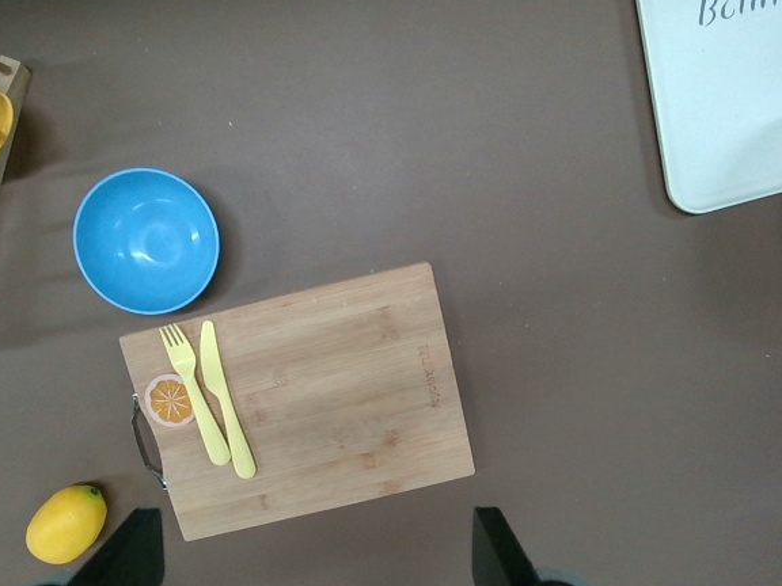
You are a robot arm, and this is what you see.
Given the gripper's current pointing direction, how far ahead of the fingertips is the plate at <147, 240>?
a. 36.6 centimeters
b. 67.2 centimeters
a. 36.6 centimeters
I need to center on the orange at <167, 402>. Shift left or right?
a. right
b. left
b. left
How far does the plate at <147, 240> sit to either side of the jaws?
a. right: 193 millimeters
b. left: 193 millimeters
b. left: 193 millimeters
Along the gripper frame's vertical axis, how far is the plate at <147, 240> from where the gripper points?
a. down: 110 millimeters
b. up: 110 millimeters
b. up: 110 millimeters
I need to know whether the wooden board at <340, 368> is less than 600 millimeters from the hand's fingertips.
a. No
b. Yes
b. Yes
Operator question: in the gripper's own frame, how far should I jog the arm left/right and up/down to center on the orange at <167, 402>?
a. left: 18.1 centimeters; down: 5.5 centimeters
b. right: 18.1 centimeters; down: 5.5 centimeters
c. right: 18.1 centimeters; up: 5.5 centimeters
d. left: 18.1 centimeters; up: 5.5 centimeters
a. left: 18.1 centimeters; down: 5.5 centimeters
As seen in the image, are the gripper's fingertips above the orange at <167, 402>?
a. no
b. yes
a. no
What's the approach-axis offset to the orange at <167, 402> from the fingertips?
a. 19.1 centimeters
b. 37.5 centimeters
b. 37.5 centimeters
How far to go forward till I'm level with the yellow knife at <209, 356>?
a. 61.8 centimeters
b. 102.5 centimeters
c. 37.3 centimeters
c. 37.3 centimeters
